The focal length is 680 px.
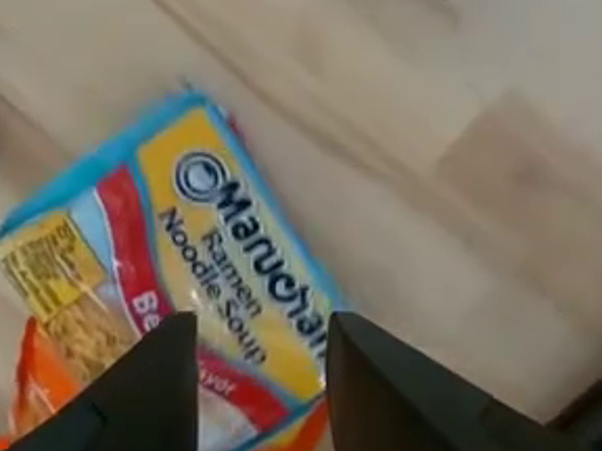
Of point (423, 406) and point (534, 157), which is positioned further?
point (534, 157)

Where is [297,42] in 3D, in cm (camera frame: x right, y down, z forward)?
(-0.2, -7.4, 27.7)

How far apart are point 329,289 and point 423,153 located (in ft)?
0.218

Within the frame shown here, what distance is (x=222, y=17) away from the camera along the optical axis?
0.279m

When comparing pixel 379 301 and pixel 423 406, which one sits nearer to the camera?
pixel 423 406

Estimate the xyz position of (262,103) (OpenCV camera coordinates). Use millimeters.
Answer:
(-17, -51, 284)

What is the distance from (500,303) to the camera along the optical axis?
0.290m

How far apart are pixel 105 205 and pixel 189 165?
37mm

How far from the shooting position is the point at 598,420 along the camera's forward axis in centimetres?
28.0

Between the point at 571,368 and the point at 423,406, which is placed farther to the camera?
the point at 571,368

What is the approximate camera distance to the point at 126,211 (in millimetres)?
258

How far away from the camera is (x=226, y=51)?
0.923 ft

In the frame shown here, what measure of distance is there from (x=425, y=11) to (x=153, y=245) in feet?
0.454

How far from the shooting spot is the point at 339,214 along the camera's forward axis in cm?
29.0

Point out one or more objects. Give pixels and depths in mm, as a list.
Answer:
- blue packet (174, 274): 258 mm

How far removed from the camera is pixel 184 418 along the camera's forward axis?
0.083m

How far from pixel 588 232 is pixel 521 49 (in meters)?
0.076

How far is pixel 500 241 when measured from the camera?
0.284 metres
